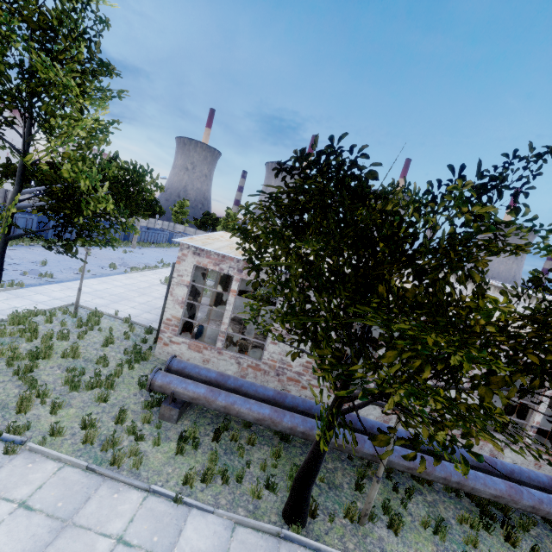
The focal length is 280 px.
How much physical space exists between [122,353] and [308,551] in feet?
30.3

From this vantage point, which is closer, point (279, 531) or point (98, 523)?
point (98, 523)

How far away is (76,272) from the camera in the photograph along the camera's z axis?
2016 cm

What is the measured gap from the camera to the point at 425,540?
678 cm

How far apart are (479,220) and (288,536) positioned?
7261 mm

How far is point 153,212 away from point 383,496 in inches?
2584

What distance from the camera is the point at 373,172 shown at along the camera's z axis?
4.40 metres

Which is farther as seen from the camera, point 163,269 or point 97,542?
point 163,269

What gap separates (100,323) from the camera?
13266 millimetres

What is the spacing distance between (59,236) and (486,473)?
47.2 feet

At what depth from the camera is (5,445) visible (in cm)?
596

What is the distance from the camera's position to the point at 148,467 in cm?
665

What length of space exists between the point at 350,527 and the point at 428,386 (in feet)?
19.3

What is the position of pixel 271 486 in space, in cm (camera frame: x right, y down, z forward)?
(-12, 524, 689)

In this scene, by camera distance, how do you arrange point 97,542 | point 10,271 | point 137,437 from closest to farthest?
point 97,542, point 137,437, point 10,271

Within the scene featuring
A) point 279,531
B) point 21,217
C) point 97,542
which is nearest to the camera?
point 97,542

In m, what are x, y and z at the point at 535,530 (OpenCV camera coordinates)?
(7.57, 7.42, 8.06)

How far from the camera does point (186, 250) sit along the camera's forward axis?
11125mm

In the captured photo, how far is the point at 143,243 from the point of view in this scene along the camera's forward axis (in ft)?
139

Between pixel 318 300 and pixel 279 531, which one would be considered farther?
pixel 279 531

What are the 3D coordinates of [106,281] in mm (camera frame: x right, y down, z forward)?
(-12252, 405, 19953)

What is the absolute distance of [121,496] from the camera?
5840mm

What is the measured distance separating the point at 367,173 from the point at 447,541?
9.10m
